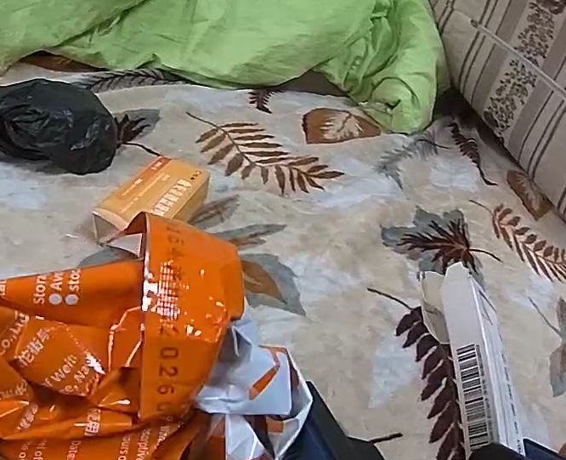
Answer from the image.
Q: I want to know how far the surface at (x=31, y=301) is from the camera. In cm, please.
A: I'd say 8.5 centimetres.
Q: Give the range difference of the surface at (x=48, y=103) relative to the surface at (x=135, y=389). In cm, please.
A: Just about 27.6 centimetres.
Q: The surface at (x=33, y=330) vs the surface at (x=270, y=232): is the first one nearer the camera? True or false?
A: true
Q: What depth would a depth sensor at the camera report for the surface at (x=229, y=387) in cm?
A: 9.6 centimetres from the camera.
Q: camera to the surface at (x=334, y=162) distance pls
In cm, please.
A: Its depth is about 57.7 centimetres.
Q: Estimate the real-world distance between the surface at (x=270, y=232) and the surface at (x=31, y=301). In cm, please.
A: roughly 34.3 centimetres
